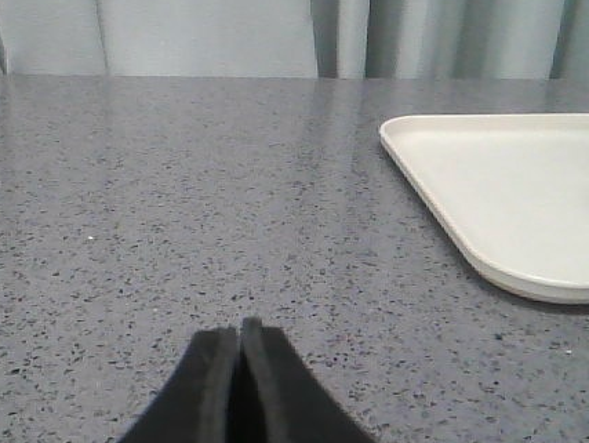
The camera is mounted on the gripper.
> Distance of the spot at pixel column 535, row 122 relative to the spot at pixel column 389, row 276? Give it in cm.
23.3
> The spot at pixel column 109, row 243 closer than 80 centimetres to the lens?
Yes.
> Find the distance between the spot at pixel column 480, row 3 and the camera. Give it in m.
0.620
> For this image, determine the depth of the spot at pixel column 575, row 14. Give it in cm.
62.9
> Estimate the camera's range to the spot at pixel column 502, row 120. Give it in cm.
47.0
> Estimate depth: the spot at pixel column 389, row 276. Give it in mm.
296
